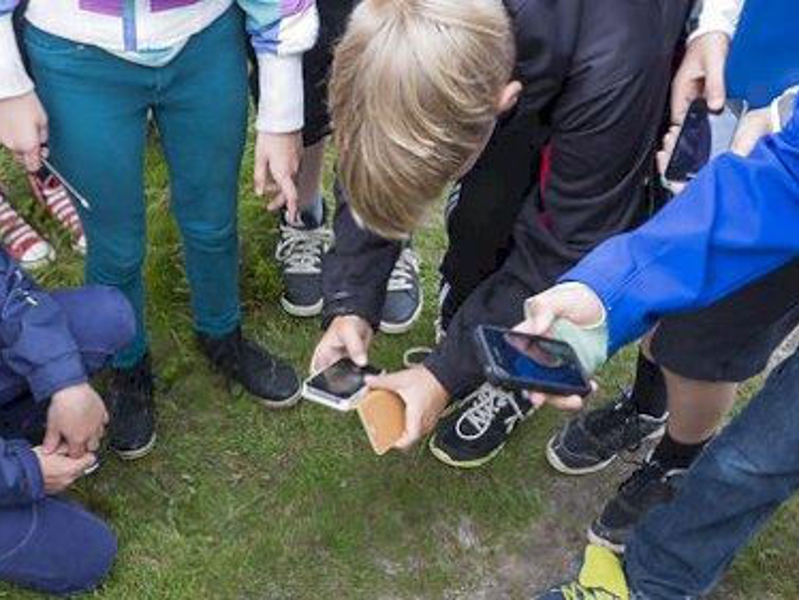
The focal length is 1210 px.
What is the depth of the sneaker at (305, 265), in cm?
335.5
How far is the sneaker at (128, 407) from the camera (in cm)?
294.1
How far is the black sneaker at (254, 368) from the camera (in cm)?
309.0
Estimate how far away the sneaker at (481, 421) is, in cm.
289.5
